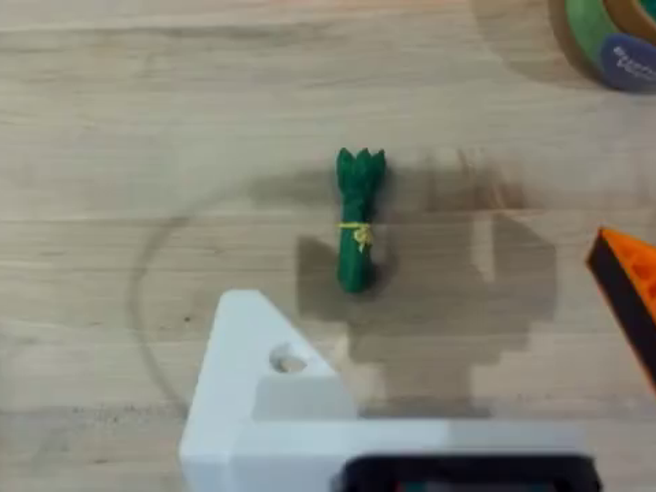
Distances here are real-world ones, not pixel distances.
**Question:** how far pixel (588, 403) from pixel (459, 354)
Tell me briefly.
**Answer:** Close to 9.9 cm.

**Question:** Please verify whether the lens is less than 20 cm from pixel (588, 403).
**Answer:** No

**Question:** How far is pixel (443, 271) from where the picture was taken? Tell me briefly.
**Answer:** About 36.4 cm.

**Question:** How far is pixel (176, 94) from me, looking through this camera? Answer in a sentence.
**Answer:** I'd say 38.7 cm.

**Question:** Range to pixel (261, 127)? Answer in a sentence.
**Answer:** It's 38.1 cm away.

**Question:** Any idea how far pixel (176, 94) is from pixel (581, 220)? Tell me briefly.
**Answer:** 31.9 cm

